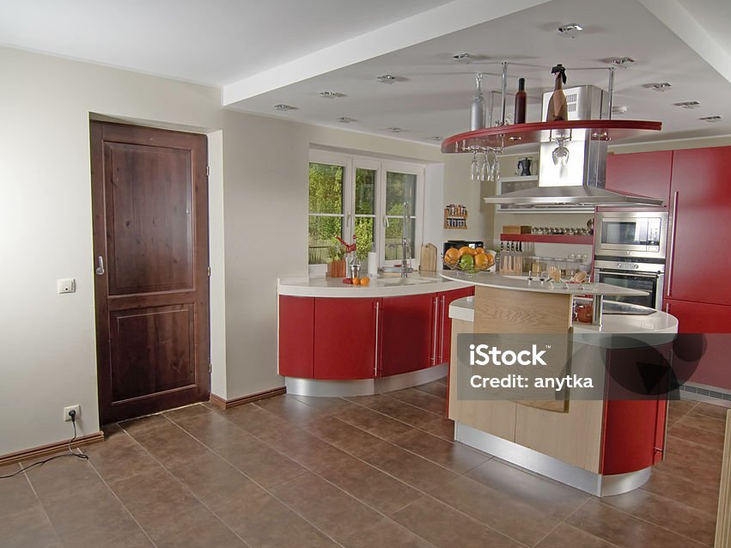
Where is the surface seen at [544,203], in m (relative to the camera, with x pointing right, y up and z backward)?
(1.12, 0.45, -3.14)

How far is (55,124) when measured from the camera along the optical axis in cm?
308

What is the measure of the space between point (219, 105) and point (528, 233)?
3832 millimetres

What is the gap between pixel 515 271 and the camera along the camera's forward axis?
4630 millimetres

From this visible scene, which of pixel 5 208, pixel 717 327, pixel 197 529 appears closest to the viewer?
pixel 197 529

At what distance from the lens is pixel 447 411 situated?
12.3ft

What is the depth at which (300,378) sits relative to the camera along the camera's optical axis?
14.1ft

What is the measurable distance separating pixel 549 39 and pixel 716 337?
11.0ft

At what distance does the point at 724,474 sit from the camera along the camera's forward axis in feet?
6.61

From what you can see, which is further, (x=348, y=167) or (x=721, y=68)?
(x=348, y=167)

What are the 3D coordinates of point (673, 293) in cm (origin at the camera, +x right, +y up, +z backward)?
(272, -17, -444)

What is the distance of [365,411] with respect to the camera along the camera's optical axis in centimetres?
399

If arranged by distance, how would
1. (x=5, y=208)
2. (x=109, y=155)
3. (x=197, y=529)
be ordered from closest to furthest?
(x=197, y=529) → (x=5, y=208) → (x=109, y=155)

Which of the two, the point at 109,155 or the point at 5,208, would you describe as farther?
the point at 109,155

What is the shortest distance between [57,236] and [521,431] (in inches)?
121

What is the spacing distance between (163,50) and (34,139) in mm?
933

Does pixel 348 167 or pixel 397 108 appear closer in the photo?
pixel 397 108

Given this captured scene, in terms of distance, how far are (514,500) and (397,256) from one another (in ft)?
10.8

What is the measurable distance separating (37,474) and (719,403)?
5040 millimetres

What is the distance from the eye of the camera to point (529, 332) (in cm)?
291

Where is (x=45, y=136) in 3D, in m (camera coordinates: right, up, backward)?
(-1.93, 0.83, -3.04)

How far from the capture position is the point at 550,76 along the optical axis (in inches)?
110

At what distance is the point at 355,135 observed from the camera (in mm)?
4744
